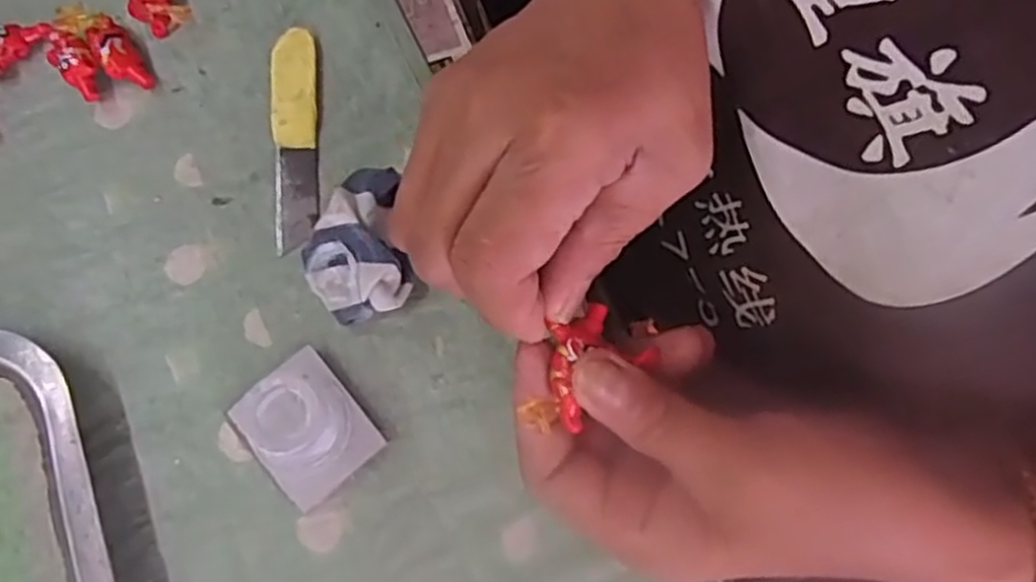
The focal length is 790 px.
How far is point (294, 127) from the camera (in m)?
0.348
